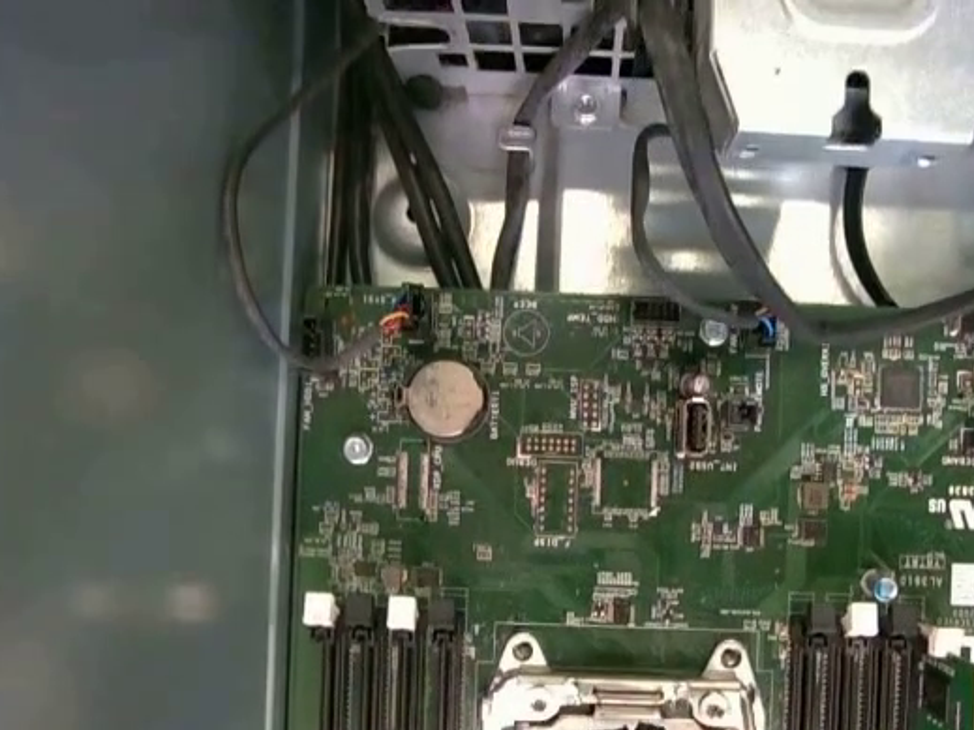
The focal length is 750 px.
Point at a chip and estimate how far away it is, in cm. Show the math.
Pixel: (899, 393)
Edges: (900, 363), (900, 410)
Apparent size = 410 - 363 = 47 px
Physical size: about 1.3 cm
Distance = focal length * physical size / apparent size = 750 * 1.3 / 47 = 20.7 cm
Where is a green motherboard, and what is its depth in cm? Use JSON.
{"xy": [629, 483], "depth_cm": 20.1}
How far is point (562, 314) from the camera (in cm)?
20.1
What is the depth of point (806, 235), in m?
0.215
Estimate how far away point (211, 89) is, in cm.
15.2
